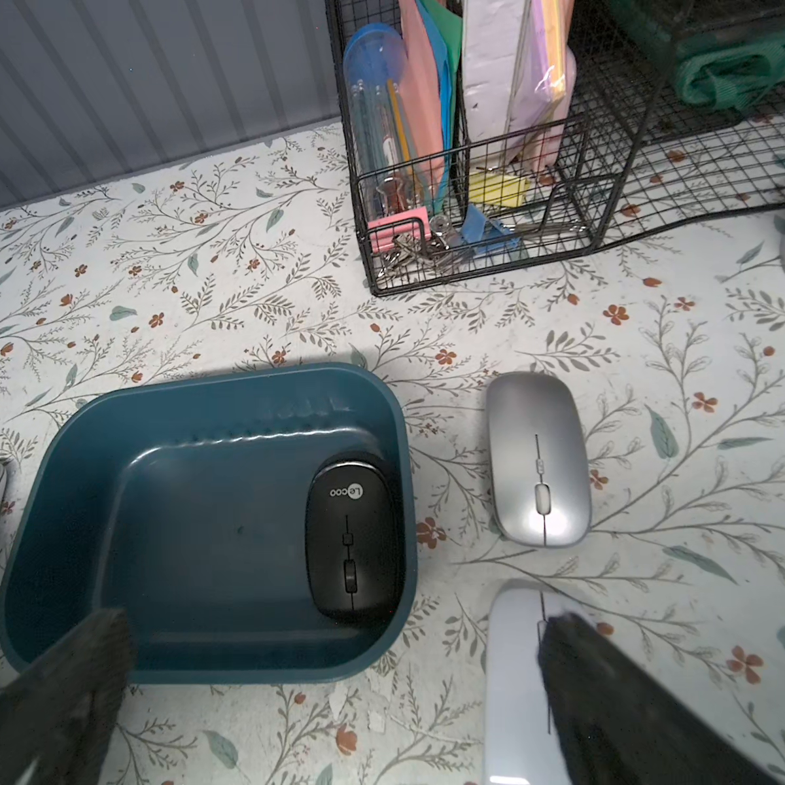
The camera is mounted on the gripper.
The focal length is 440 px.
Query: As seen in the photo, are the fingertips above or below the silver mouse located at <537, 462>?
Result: Below.
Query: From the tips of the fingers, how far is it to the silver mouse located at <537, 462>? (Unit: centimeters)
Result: 21.0 cm.
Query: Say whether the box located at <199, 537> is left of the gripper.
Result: Yes.
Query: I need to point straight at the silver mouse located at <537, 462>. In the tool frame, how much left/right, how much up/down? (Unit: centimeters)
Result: Right: 11.9 cm; down: 7.1 cm.
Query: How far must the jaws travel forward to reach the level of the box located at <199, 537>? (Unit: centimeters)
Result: 17.2 cm.
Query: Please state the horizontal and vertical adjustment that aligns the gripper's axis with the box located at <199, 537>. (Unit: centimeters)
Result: Left: 10.2 cm; down: 14.3 cm.
